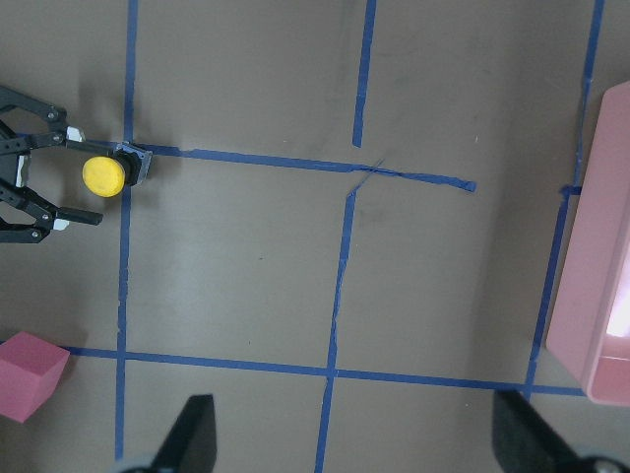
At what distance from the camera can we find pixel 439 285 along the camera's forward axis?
0.516 metres

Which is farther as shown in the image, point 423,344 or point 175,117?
point 423,344

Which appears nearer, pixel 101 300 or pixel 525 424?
pixel 525 424

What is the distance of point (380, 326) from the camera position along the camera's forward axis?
524mm

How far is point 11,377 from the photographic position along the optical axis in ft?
1.526

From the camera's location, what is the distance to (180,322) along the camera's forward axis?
20.45 inches

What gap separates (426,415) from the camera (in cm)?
54.3

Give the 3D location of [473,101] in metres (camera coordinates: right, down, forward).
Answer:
(0.166, -0.144, 0.482)

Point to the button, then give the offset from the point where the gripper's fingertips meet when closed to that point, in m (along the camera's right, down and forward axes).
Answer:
[102, 174], offset (-0.207, -0.115, 0.256)

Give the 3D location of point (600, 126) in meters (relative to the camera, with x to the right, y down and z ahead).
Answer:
(0.299, -0.117, 0.478)

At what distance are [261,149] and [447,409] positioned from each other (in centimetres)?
37.1

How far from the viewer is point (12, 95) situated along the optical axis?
38.1 centimetres

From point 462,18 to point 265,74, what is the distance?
0.210 meters

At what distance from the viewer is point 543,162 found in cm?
49.4

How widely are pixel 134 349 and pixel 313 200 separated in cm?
26.7

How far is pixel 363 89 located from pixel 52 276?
39.8 cm

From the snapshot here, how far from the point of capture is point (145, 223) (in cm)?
49.9
